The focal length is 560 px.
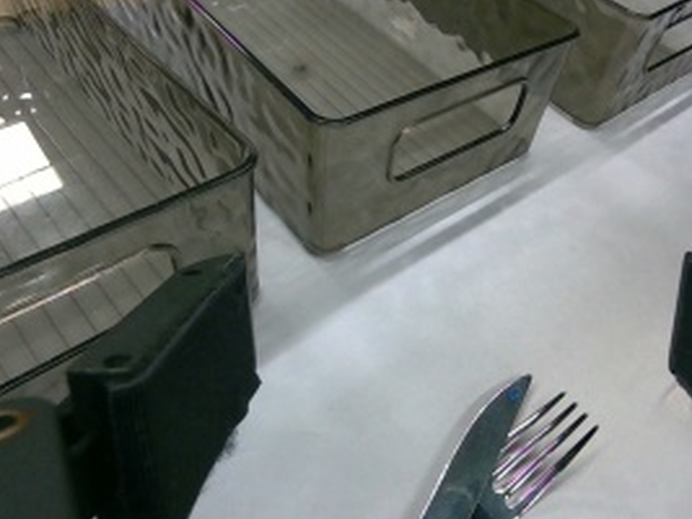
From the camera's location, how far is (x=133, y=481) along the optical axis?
2.72 inches

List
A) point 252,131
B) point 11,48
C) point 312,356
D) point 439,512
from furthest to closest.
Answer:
point 11,48 > point 252,131 > point 312,356 > point 439,512

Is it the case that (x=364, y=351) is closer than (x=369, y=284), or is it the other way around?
(x=364, y=351)

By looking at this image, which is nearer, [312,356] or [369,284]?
[312,356]

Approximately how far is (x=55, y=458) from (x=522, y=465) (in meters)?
0.178

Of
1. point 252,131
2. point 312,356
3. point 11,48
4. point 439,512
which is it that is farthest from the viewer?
point 11,48

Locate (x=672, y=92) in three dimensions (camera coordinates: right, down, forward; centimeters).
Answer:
(23.1, -11.9, 36.8)

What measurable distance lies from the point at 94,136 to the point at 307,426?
0.607ft

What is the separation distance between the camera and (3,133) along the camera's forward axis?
292 millimetres

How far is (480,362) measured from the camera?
0.228 m

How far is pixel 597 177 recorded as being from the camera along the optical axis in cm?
30.5

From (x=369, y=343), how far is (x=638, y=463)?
0.114m

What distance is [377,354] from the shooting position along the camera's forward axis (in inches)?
8.99

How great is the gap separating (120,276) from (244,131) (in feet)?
0.264

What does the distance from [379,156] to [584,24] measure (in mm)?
169

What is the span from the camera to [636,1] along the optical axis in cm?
40.4

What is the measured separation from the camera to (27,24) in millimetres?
340

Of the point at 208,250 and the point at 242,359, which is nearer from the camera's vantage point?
the point at 242,359

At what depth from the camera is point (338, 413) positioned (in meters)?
0.212

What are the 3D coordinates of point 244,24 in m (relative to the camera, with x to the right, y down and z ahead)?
(-0.065, -0.153, 0.373)

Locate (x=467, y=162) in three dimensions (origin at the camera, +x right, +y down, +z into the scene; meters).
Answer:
(0.061, -0.049, 0.275)

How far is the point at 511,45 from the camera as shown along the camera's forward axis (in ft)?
0.963

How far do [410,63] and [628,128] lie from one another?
0.147 metres
